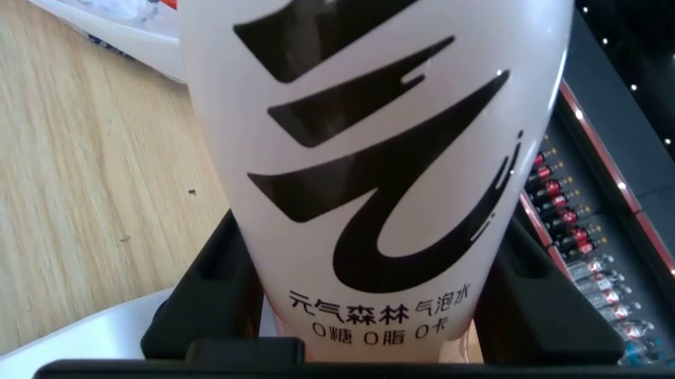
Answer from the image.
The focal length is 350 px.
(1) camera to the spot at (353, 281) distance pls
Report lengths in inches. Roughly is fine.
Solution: Somewhere near 3 inches.
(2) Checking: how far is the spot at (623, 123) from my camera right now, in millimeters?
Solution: Looks like 2055 millimeters.
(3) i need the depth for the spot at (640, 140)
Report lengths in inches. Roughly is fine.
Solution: The camera is 79 inches from the spot at (640, 140).
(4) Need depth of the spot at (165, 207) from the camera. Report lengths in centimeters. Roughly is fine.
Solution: It's about 21 centimeters away.
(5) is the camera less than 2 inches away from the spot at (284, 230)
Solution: Nope
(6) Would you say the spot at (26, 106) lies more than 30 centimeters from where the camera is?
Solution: Nope
